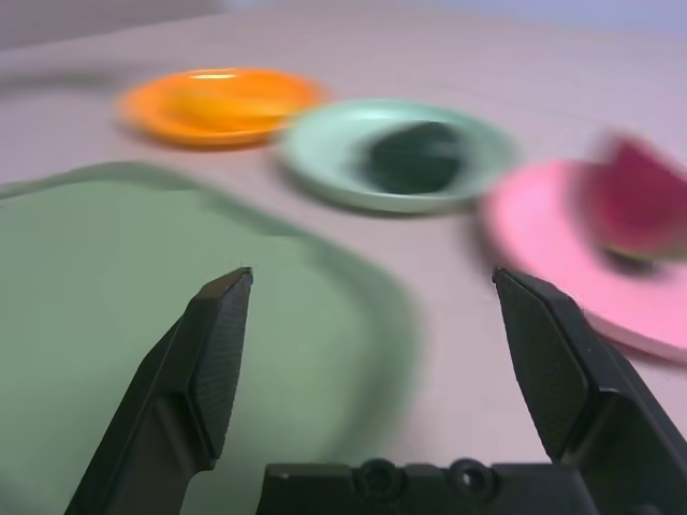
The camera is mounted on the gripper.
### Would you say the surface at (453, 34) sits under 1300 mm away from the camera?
yes

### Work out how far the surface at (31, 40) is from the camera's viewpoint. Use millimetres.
647

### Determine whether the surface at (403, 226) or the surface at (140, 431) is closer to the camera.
surface at (140, 431)

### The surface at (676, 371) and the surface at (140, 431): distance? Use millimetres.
256

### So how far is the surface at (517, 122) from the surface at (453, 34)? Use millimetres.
318

